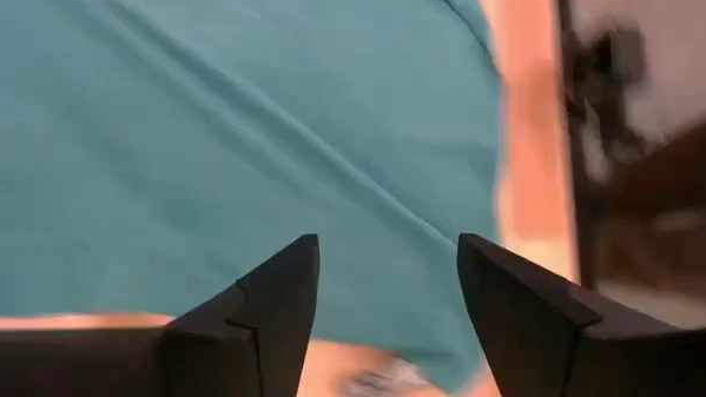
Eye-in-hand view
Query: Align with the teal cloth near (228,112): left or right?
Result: Left.
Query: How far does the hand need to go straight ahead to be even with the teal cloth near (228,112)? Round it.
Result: 14 centimetres.
